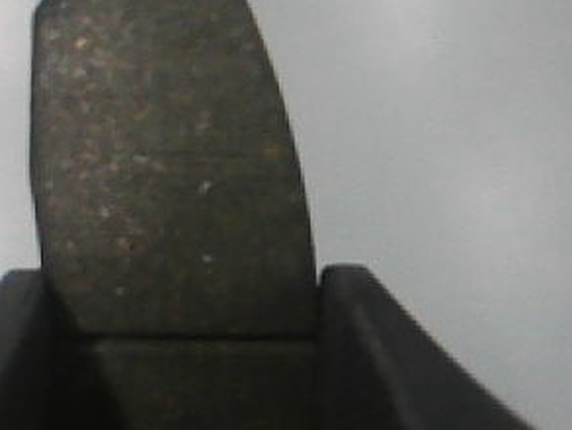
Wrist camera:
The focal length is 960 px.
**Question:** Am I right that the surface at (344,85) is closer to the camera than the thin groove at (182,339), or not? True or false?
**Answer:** False.

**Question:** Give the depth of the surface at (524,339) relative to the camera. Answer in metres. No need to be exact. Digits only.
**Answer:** 1.39

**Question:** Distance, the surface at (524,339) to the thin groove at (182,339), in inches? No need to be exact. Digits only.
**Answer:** 52

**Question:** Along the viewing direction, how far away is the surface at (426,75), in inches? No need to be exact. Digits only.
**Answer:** 72

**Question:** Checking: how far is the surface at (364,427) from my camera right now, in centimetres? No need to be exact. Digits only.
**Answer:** 11

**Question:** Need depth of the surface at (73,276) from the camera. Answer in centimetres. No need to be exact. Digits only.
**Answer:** 12

